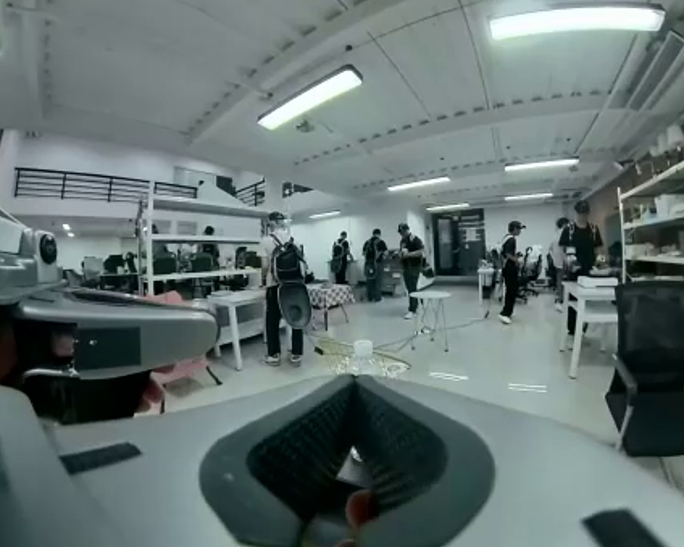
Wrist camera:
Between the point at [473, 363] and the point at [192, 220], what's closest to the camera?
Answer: the point at [473, 363]
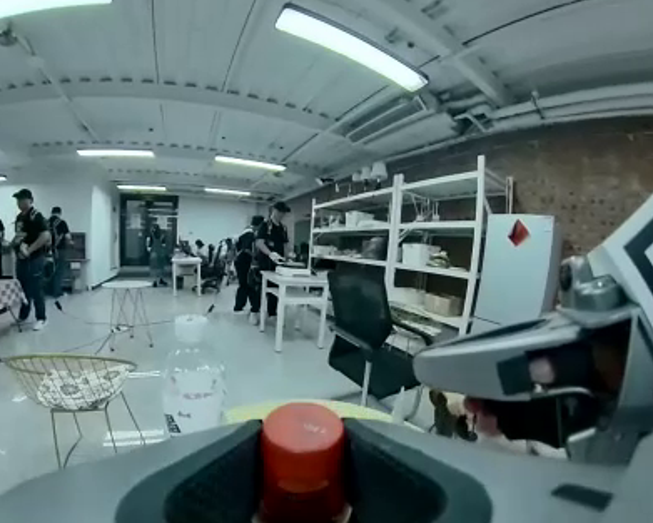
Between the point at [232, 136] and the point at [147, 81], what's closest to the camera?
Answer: the point at [147, 81]
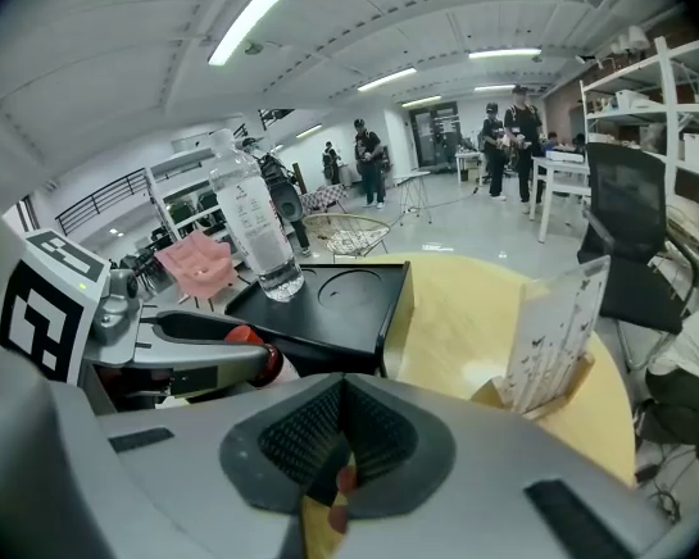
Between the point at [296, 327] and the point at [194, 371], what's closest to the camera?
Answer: the point at [194, 371]
